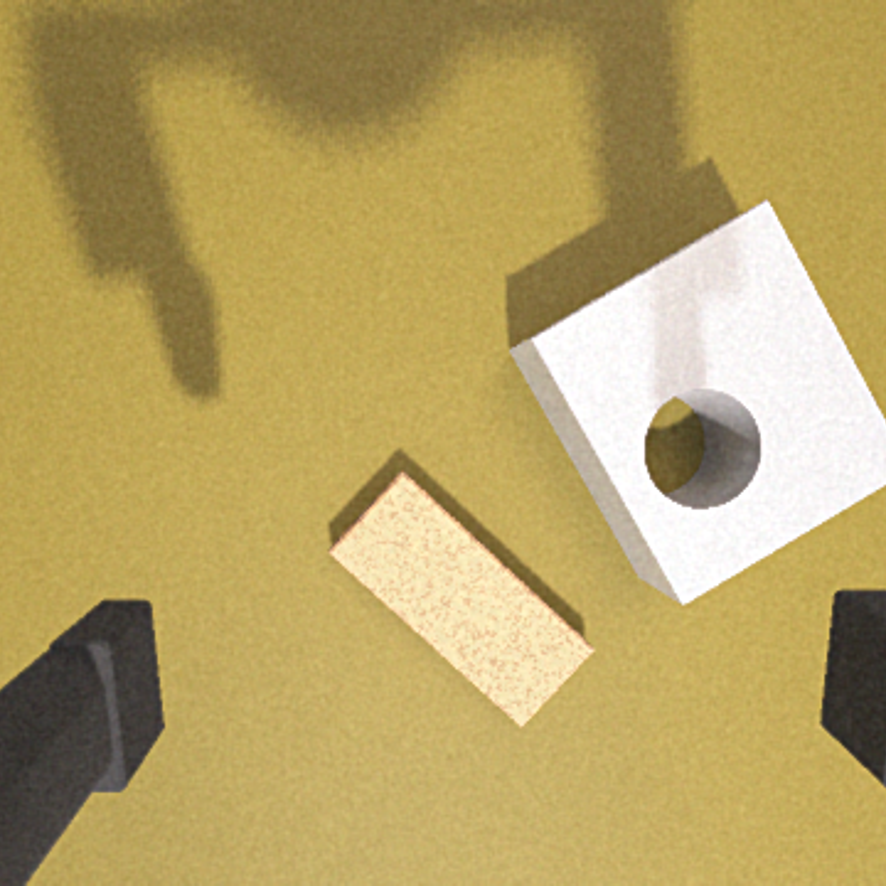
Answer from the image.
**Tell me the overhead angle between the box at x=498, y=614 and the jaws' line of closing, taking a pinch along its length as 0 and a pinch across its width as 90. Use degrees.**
44°.

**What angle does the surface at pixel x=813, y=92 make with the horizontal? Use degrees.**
0°.

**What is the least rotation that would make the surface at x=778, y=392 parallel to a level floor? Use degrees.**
0°.

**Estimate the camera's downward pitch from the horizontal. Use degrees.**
83°.

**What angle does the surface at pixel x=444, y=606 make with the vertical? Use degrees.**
90°.

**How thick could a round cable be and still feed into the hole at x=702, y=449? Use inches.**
1.2 inches.

